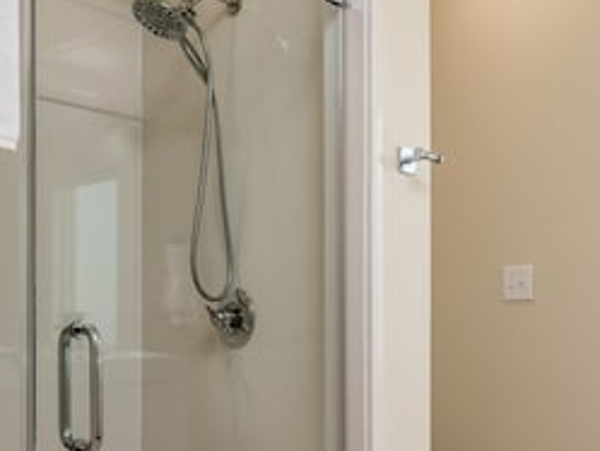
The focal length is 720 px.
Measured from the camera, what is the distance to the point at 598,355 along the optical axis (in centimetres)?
234

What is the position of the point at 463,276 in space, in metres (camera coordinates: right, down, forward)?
(0.65, 0.20, 2.79)

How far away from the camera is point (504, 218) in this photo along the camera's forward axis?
8.75 ft

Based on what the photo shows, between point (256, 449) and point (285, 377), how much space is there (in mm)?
223

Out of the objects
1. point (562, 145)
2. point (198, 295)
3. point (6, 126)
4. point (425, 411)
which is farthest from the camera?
point (562, 145)

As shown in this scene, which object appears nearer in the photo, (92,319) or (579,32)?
(92,319)

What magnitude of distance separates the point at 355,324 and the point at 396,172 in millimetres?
391

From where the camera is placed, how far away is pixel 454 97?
290 cm

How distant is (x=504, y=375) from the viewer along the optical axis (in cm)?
260

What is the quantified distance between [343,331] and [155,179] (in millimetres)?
856

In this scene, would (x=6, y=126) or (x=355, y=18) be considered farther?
(x=355, y=18)

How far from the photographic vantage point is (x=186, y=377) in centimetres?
214

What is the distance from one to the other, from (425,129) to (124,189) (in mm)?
944

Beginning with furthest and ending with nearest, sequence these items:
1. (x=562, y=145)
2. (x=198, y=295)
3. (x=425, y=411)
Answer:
(x=562, y=145) > (x=198, y=295) > (x=425, y=411)

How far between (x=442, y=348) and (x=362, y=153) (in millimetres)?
1337

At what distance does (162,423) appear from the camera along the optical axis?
220cm

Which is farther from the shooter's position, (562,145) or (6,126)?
(562,145)

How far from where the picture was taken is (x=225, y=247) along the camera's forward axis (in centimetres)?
209

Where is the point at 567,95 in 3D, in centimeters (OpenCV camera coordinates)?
(96, -46, 254)

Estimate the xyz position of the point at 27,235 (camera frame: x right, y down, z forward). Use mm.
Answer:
(-687, 37, 1998)

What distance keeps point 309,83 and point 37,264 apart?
85 cm

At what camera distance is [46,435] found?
2083 mm

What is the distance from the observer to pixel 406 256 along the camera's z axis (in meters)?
1.80
